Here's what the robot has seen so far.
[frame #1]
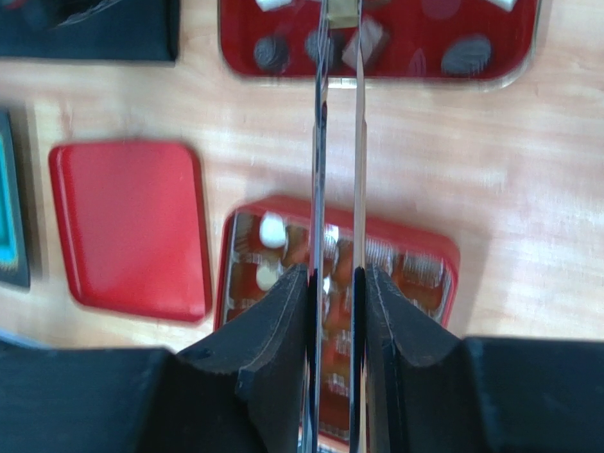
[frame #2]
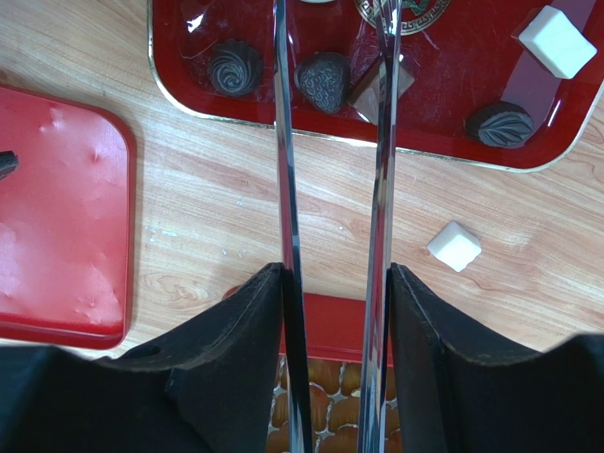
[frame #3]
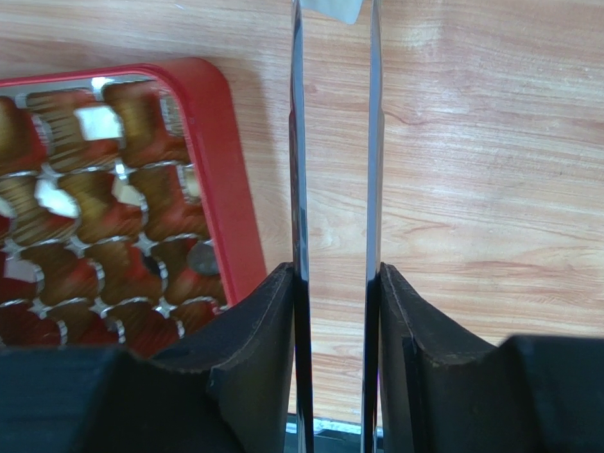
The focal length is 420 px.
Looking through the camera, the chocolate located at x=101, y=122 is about 24.4 centimetres away.
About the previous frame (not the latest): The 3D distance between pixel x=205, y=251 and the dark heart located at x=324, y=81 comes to 14.4 centimetres.
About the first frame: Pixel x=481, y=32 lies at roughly 28.3 centimetres from the camera.
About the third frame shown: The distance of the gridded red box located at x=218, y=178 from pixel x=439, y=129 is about 12.6 centimetres.
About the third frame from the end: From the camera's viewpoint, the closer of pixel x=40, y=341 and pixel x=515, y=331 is pixel x=515, y=331.
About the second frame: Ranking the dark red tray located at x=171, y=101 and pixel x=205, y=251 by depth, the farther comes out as pixel x=205, y=251.
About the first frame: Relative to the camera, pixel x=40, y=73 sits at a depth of 45.3 centimetres.
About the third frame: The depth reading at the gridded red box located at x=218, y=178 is 21.9 centimetres.
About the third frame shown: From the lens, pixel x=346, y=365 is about 31.6 centimetres away.
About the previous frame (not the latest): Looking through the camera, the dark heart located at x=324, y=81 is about 21.6 centimetres away.
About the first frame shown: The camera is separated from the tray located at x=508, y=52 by 28.0 centimetres.
